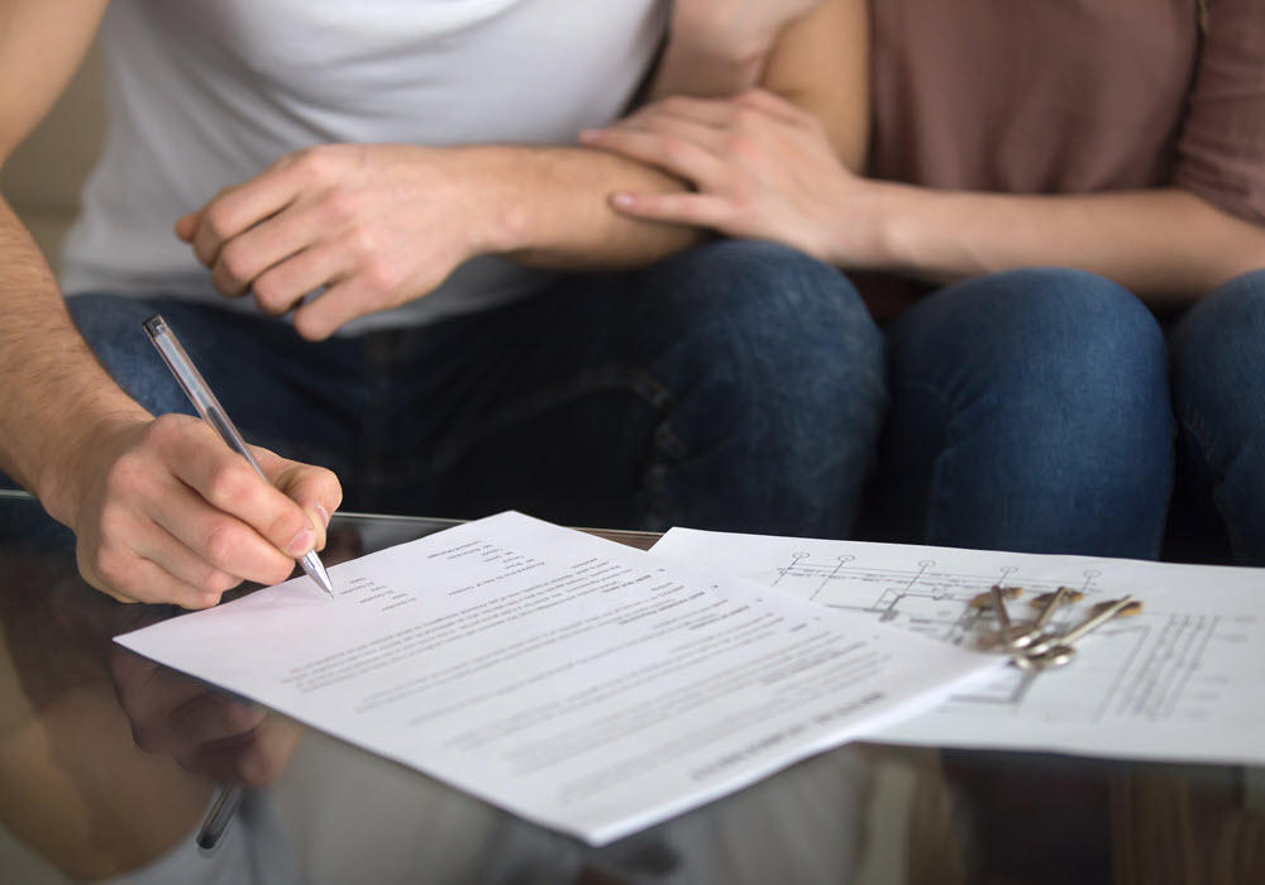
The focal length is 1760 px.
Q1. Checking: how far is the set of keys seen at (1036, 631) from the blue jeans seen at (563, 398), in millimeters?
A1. Approx. 535 mm

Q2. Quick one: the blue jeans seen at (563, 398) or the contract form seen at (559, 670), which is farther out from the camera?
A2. The blue jeans

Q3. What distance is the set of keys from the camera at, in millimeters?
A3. Approx. 685 mm

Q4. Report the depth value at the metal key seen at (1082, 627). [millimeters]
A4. Approx. 692 mm

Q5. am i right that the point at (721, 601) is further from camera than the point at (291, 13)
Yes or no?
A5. No

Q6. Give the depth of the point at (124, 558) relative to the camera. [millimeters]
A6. Approx. 760 mm

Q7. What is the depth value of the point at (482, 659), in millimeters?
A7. Approx. 685 mm

